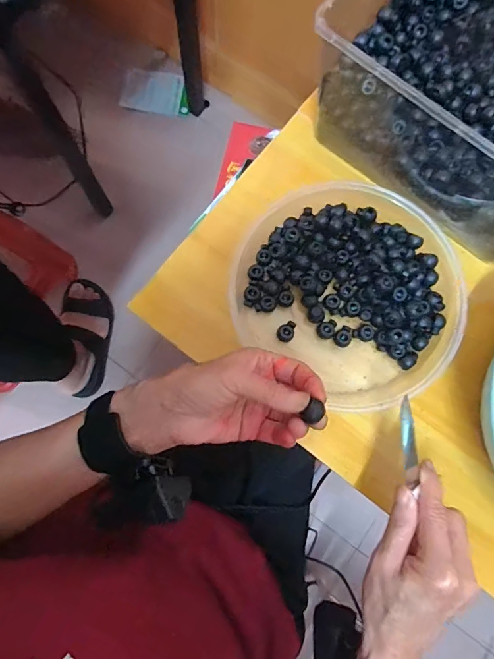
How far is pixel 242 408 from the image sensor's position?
1.027ft

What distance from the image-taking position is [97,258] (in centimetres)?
106.5

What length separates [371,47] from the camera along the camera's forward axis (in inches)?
16.59

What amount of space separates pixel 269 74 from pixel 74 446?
103.8 centimetres

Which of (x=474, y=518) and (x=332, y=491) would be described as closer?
(x=474, y=518)

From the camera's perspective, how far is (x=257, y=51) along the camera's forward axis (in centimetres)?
97.1

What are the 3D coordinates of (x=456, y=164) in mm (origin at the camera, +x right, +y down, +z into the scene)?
(203, -161, 402)

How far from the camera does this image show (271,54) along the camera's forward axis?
98.2 centimetres

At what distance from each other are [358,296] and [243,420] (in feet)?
0.635

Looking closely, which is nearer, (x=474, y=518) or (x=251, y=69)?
(x=474, y=518)

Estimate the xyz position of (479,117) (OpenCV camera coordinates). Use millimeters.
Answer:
(230, -210, 409)

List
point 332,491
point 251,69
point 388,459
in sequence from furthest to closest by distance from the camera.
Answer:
point 251,69
point 332,491
point 388,459

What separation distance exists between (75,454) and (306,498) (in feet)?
1.015

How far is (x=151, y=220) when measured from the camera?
1098 mm

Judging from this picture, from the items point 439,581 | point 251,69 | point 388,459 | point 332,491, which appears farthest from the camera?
point 251,69

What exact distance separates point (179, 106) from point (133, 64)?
0.459ft

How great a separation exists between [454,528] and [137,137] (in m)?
1.071

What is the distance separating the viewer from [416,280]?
0.417 meters

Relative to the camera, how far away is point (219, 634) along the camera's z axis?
322mm

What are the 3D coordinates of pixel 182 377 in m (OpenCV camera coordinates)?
(-0.044, 0.033, 0.283)

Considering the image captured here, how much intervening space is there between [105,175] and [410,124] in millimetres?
832

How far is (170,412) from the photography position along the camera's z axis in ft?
0.934

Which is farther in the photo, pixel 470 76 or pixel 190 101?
pixel 190 101
